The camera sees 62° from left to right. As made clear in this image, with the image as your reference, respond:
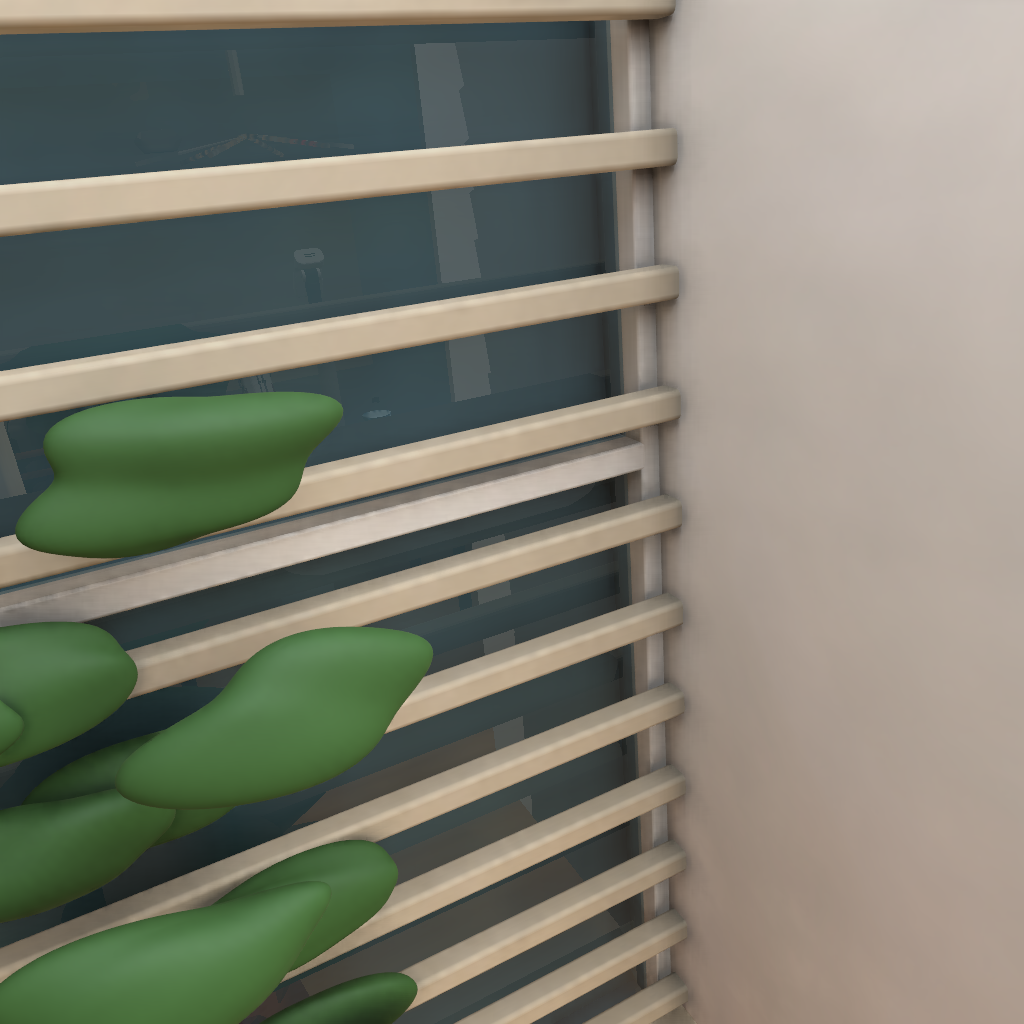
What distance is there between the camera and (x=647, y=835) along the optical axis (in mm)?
860

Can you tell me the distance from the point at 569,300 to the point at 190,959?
448 mm

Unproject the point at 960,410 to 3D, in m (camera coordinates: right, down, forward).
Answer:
(0.234, -0.053, 0.447)

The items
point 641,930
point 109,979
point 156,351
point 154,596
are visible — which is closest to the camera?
point 109,979

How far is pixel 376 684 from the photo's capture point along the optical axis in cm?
44.3

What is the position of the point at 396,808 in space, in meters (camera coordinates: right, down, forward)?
(-0.089, 0.228, 0.658)

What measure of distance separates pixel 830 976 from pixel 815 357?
1.595ft

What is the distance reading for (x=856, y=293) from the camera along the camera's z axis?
1.599 feet

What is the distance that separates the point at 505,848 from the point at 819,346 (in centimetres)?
48.3

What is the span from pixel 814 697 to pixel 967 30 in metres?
0.412

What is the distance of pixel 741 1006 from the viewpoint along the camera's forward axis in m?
0.810

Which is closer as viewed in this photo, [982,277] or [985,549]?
[982,277]

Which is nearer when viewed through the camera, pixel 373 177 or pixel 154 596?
pixel 373 177

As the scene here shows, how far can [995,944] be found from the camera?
515mm

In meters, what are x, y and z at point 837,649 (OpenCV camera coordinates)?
(0.218, 0.092, 0.573)

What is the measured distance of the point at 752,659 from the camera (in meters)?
0.660

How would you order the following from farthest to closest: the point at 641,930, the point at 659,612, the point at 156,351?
the point at 641,930, the point at 659,612, the point at 156,351

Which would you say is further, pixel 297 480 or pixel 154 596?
pixel 154 596

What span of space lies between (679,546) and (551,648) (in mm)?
138

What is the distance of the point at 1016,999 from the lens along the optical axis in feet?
1.676

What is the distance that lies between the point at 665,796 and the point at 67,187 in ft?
2.194

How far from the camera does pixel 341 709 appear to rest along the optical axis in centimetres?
43.2

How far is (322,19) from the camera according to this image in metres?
0.469
